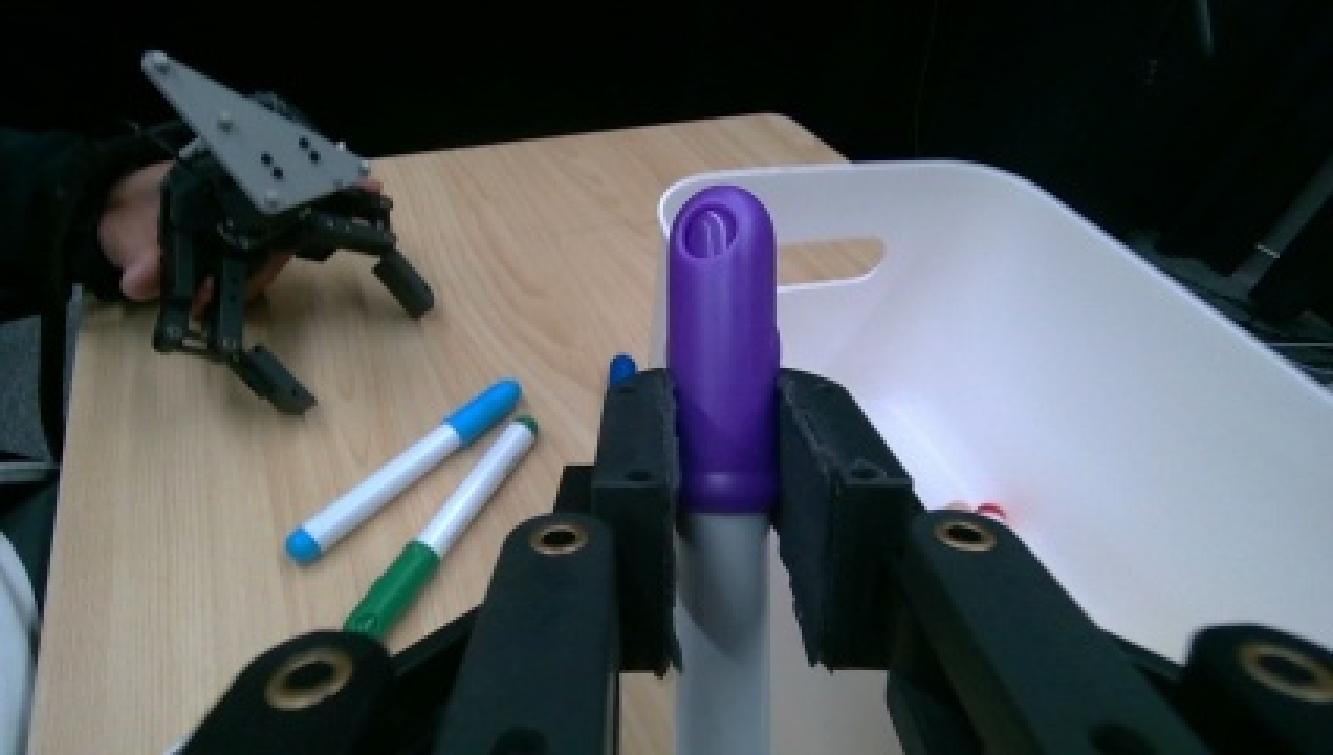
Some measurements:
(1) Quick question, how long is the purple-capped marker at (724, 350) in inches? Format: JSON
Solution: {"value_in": 2}
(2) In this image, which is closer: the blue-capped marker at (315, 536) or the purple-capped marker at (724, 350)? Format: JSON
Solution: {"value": "purple-capped marker"}
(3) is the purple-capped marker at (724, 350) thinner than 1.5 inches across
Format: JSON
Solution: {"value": true}
